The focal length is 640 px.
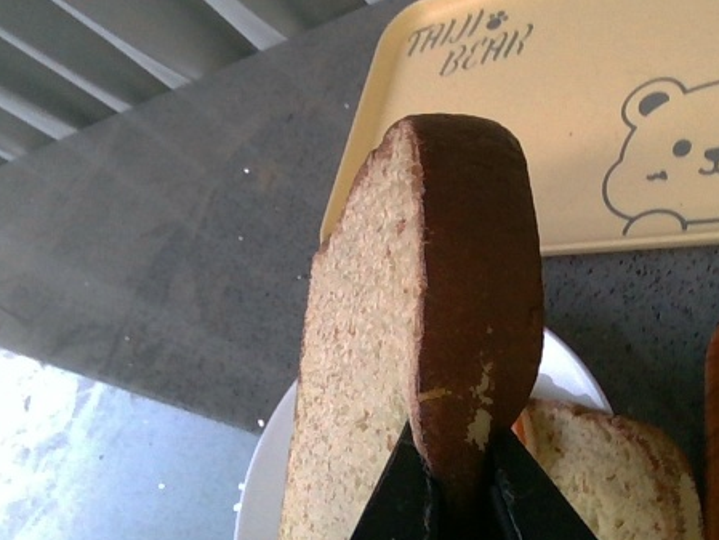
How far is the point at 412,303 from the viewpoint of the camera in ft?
0.299

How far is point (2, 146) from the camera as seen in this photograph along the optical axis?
948 mm

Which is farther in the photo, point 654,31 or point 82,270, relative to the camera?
point 82,270

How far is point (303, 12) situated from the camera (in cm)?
59.8

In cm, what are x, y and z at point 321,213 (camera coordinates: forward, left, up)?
(44.9, 2.6, 3.9)

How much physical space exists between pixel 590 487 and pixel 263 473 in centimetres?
19.6

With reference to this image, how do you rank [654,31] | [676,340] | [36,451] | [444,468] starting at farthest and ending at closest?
[36,451] > [654,31] > [676,340] > [444,468]

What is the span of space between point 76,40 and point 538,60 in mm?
525

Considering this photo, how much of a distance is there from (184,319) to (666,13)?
1.260ft

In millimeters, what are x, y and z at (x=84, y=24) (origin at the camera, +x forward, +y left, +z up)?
(668, 277, 247)

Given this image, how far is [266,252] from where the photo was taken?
471 millimetres

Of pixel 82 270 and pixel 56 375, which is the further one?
pixel 82 270

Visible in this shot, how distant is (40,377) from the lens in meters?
0.608

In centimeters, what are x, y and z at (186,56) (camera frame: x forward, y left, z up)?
(67.2, 17.6, 21.8)

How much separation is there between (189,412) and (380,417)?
0.369 metres

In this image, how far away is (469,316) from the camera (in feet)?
0.288

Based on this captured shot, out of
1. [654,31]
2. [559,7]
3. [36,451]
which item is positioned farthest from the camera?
[36,451]

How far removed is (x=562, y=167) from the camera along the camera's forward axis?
32.9cm

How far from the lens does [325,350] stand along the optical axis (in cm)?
15.2

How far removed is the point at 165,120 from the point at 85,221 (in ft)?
0.455

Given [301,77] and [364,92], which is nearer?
[364,92]

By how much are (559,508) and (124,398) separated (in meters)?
0.482

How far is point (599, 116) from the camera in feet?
1.082
